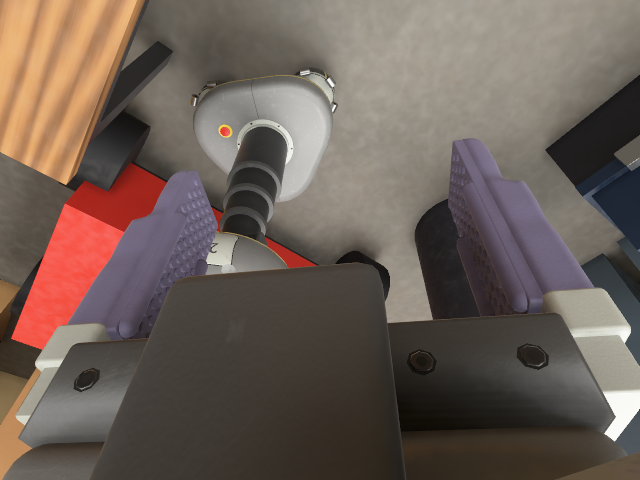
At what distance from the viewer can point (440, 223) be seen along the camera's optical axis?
1763 millimetres

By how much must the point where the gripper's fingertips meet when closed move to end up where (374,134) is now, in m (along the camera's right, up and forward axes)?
(0.222, 0.413, 1.487)

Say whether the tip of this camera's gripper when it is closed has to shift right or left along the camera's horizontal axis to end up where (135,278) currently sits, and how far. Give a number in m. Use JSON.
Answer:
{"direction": "left", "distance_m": 0.053}

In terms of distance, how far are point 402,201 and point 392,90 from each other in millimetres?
525

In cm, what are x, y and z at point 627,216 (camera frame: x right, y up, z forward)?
(95.6, 7.3, 124.4)

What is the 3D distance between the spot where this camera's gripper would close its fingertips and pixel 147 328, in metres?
0.08

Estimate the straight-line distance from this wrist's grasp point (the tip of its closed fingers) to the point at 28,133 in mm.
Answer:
939

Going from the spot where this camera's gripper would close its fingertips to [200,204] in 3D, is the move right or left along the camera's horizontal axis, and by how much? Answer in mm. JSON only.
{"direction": "left", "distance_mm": 47}

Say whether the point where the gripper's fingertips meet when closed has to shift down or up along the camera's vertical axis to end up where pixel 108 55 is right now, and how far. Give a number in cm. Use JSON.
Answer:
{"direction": "up", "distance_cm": 31.6}

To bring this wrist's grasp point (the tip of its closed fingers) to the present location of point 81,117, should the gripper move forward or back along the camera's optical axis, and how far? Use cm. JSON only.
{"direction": "forward", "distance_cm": 65.5}

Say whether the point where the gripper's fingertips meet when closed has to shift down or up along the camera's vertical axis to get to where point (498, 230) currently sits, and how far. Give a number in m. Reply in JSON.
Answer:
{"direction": "down", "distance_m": 0.019}

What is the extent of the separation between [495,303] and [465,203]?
3.6cm

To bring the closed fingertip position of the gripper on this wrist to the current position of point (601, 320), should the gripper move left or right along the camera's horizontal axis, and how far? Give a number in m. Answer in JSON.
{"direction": "right", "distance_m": 0.053}

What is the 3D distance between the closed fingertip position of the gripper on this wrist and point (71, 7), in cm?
77.3

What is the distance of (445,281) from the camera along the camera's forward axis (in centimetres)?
155.7

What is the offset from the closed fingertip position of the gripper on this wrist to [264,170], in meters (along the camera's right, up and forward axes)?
(-0.163, 0.181, 1.008)

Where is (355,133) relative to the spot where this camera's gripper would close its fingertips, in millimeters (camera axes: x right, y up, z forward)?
(144, 417, 1486)

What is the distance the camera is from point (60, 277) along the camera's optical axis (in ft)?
5.01

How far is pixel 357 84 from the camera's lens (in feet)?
4.96

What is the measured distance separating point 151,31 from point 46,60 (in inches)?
31.08
